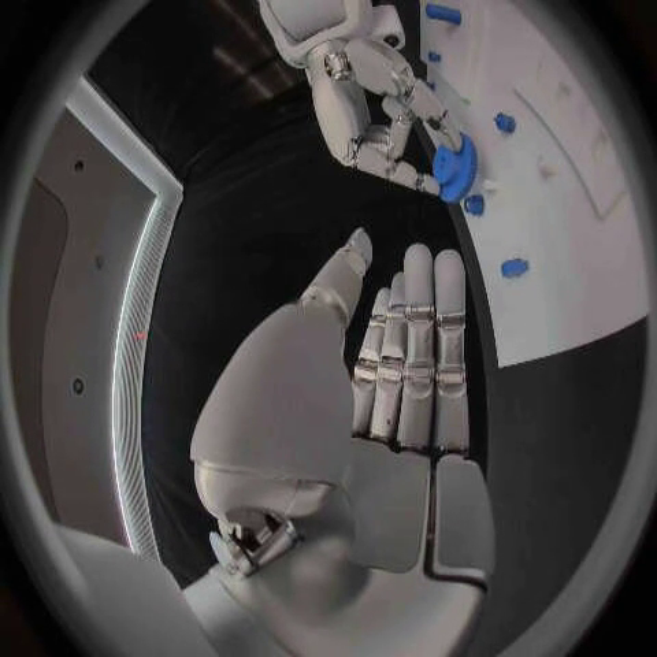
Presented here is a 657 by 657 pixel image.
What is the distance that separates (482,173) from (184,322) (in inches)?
48.12

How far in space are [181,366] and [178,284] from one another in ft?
1.47

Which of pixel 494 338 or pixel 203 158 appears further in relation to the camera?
pixel 203 158

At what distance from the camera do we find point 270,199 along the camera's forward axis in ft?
3.05

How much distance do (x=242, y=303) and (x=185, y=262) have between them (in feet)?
2.06

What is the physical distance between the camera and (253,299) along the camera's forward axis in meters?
0.79

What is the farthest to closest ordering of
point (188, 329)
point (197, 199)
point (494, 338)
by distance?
point (197, 199)
point (188, 329)
point (494, 338)

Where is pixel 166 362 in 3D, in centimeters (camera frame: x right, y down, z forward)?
(-94.0, 14.4, 80.3)

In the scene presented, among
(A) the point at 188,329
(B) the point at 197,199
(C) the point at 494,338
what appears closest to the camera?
(C) the point at 494,338

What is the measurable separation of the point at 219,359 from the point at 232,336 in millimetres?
104

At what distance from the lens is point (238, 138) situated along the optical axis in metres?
1.15

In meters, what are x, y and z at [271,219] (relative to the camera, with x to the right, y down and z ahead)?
(-0.317, -0.461, 0.883)

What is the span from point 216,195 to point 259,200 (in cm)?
47.4

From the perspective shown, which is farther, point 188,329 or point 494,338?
point 188,329

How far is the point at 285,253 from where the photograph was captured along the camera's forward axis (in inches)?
31.89

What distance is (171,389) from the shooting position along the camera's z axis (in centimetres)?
75.4

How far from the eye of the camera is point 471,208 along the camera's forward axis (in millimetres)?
171

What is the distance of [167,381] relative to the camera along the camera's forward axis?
771 mm

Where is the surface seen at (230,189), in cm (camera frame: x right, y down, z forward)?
(-71.2, -78.7, 105.4)

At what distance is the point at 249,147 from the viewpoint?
1162 millimetres

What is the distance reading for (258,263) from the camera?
32.67 inches

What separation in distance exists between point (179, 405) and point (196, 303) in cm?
44.1

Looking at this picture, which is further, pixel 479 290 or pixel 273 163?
pixel 273 163
